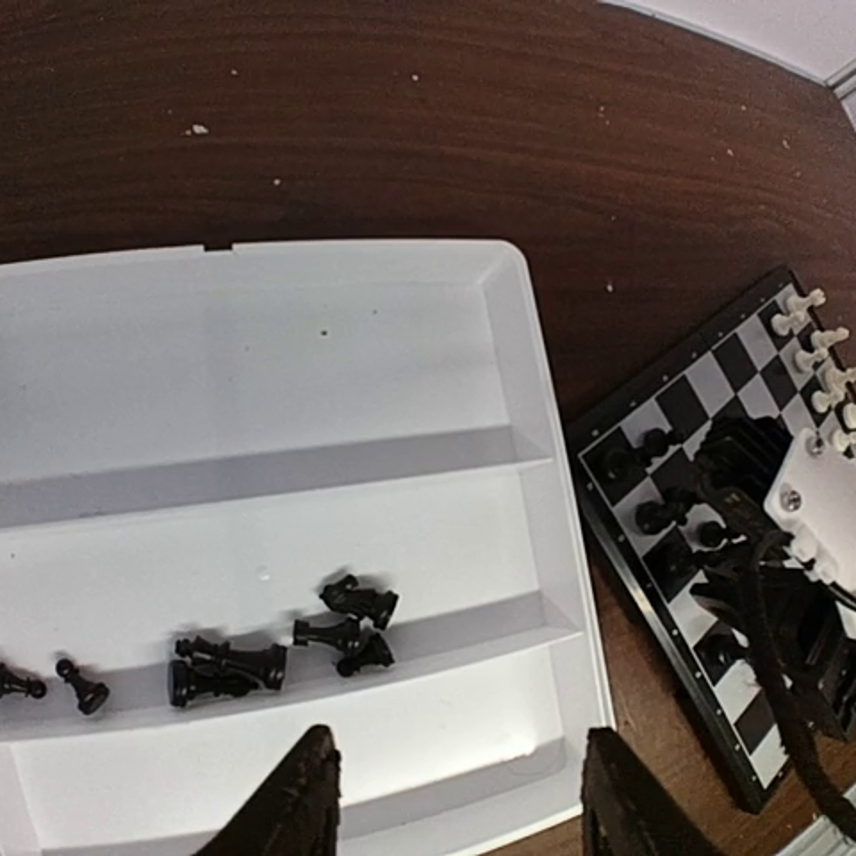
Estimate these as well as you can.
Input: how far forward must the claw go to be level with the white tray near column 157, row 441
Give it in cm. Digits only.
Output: 15.0
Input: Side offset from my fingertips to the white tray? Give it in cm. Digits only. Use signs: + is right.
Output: -13.0
